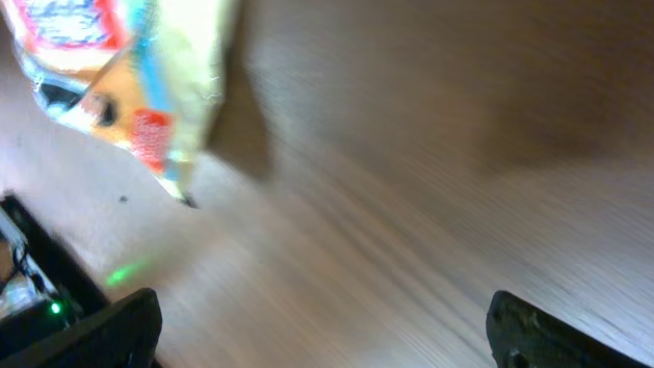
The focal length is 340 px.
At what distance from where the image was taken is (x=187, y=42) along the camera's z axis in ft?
0.507

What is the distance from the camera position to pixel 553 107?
0.104 m

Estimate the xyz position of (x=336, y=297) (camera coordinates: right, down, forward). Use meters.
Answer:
(0.005, 0.061, 0.181)

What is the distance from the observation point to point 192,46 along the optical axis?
0.509 feet

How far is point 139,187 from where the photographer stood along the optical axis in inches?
10.17

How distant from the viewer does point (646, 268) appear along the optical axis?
105 mm

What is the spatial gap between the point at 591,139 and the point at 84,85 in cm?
21.1

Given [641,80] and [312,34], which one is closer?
[641,80]

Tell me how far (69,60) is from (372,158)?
0.505 feet

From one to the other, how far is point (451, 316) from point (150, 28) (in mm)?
188

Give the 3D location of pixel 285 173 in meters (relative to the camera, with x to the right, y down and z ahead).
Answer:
(-0.021, -0.006, 0.172)

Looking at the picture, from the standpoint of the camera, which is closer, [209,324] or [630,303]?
[630,303]

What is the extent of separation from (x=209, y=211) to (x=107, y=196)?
0.464ft

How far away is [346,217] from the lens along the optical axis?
6.30 inches

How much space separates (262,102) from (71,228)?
0.346 m

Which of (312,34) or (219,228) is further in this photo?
(219,228)

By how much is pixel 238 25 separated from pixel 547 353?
0.544 ft

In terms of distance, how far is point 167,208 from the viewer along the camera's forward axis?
0.245 meters

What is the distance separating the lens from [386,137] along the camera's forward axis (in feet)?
0.447

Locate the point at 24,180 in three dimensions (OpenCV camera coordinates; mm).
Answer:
(-376, -4, 410)

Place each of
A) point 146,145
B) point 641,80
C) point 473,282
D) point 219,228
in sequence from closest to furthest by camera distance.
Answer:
point 641,80
point 473,282
point 146,145
point 219,228

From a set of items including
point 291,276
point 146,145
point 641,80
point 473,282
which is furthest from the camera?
point 291,276

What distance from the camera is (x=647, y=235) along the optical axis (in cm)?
10.2
